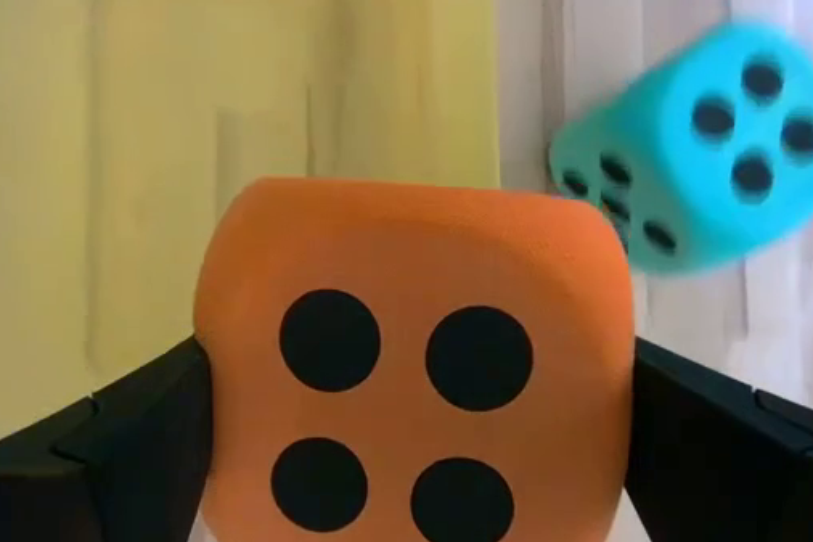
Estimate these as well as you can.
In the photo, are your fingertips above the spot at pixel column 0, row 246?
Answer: No.
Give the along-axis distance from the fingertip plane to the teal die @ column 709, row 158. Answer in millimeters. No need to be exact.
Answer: Roughly 99 mm ahead of the tips.
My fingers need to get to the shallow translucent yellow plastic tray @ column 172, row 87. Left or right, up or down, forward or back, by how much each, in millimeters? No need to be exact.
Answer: 103 mm to the left, 50 mm up and 171 mm forward in the gripper frame.
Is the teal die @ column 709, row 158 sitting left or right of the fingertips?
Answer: For the teal die @ column 709, row 158, it's right.
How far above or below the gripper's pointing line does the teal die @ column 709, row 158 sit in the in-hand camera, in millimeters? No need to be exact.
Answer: Go 27 mm up.
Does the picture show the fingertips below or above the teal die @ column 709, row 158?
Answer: The fingertips appear below the teal die @ column 709, row 158 in the picture.
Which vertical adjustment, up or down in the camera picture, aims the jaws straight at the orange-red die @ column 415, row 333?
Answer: In the picture, up.
